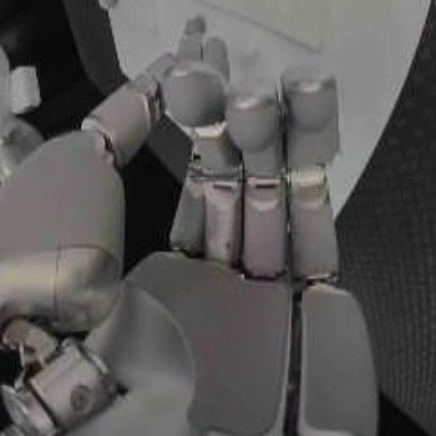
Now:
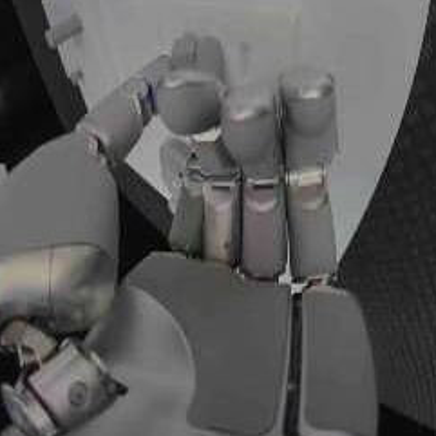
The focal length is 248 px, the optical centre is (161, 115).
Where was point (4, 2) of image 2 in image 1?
out of view
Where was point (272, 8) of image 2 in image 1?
out of view
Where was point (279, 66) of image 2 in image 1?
out of view
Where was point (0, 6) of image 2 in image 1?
out of view
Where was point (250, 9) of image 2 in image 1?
out of view
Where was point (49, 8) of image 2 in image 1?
out of view
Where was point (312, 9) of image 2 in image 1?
out of view
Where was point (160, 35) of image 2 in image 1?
out of view
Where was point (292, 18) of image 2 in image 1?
out of view
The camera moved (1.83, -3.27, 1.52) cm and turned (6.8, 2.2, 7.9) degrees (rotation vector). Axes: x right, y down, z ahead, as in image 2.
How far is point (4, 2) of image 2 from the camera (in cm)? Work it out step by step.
Match in image 1: out of view, so can't triangulate
Depth by eye ≈ 59.6 cm
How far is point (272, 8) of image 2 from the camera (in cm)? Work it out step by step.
Match in image 1: out of view, so can't triangulate
Depth by eye ≈ 9.8 cm
